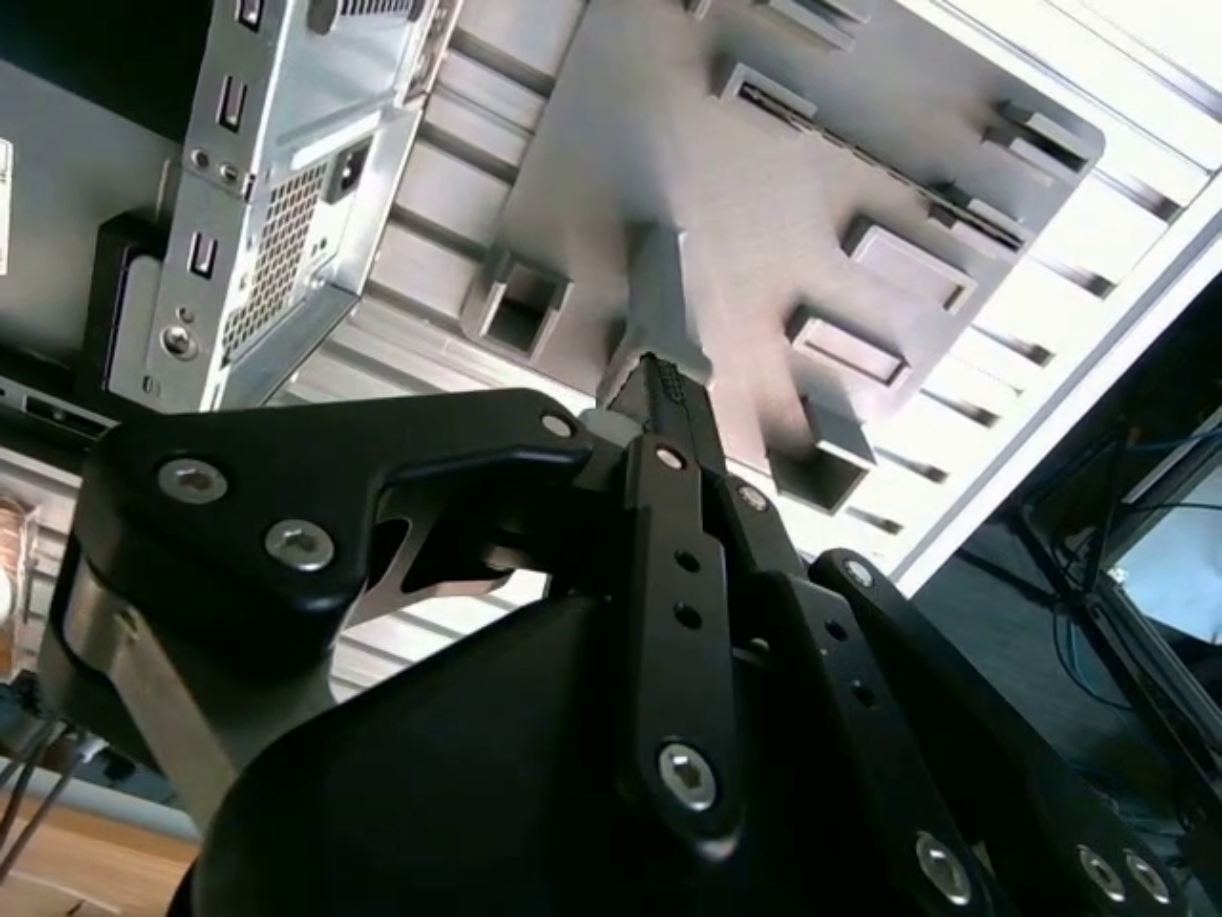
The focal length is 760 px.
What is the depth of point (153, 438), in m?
0.080
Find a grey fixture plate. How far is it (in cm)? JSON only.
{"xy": [638, 144], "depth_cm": 32.0}
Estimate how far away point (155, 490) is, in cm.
7.4
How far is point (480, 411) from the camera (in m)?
0.113
